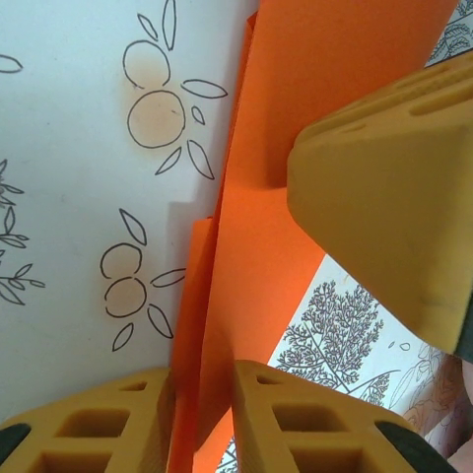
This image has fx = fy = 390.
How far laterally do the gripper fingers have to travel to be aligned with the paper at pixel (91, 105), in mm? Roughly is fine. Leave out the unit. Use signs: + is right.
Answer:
-20
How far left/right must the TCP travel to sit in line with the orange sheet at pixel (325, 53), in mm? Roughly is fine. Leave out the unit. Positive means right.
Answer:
28
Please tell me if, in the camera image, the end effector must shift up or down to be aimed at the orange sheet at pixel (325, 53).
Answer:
up
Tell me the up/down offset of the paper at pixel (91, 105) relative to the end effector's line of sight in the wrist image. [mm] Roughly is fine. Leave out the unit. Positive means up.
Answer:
63
